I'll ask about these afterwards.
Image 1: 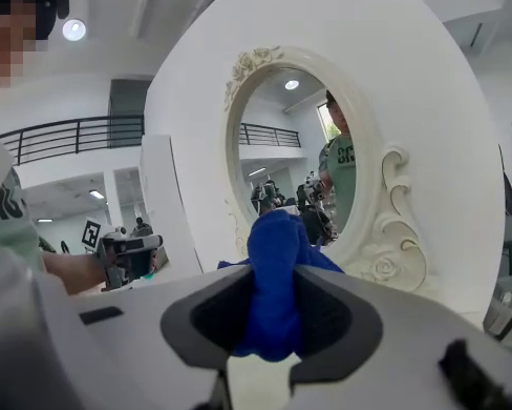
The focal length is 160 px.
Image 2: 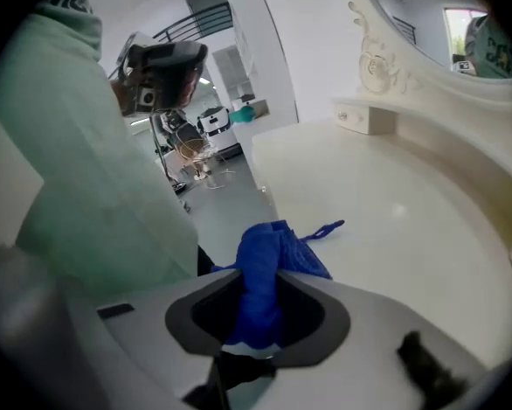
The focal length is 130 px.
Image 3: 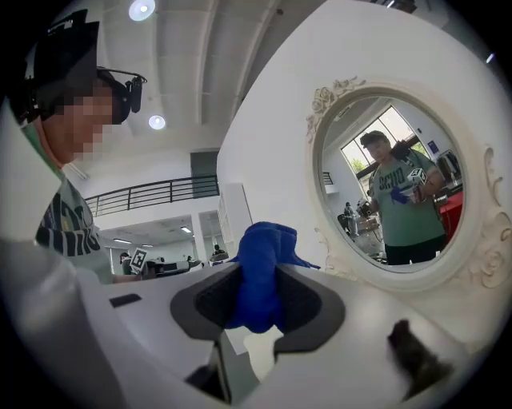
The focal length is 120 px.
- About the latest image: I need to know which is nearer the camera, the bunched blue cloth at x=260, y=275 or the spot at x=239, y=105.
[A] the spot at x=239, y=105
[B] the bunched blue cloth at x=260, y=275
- B
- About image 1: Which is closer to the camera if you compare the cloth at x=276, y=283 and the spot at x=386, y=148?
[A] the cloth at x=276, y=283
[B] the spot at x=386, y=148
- A
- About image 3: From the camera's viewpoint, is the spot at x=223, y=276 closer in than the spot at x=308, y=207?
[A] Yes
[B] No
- A
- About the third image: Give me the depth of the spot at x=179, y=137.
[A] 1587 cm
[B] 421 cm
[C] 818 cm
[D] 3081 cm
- B
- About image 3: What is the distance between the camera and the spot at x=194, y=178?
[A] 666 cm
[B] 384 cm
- B
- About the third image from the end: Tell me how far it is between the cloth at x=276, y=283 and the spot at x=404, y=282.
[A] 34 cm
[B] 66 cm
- A
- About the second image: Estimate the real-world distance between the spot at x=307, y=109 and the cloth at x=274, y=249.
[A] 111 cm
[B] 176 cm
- A
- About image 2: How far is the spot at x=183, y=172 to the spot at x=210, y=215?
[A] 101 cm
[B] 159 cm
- B
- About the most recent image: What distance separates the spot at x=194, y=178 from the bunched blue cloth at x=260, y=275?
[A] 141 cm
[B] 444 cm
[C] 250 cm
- B
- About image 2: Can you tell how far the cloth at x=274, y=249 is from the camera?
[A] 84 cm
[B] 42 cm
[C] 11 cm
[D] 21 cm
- C
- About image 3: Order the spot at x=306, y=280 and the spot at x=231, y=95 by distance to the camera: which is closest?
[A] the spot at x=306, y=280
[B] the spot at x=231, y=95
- A
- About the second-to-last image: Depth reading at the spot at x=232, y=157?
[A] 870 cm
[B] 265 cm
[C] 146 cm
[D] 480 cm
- B
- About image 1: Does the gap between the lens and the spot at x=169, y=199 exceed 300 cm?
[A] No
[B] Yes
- A
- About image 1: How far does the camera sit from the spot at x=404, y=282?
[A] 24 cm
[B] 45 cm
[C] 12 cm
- A
